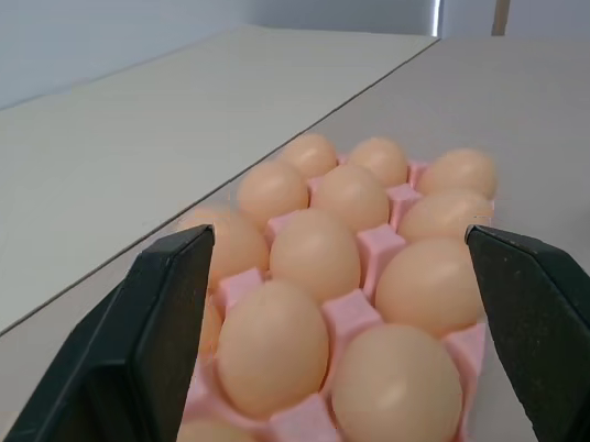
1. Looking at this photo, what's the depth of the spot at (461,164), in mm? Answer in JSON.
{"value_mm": 227}
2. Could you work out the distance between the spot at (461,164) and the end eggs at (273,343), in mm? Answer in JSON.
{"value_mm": 147}
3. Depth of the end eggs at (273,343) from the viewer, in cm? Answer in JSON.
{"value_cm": 13.7}
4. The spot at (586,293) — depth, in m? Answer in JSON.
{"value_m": 0.069}
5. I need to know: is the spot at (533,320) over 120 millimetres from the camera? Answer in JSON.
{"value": false}
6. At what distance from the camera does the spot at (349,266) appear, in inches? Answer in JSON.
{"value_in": 6.8}
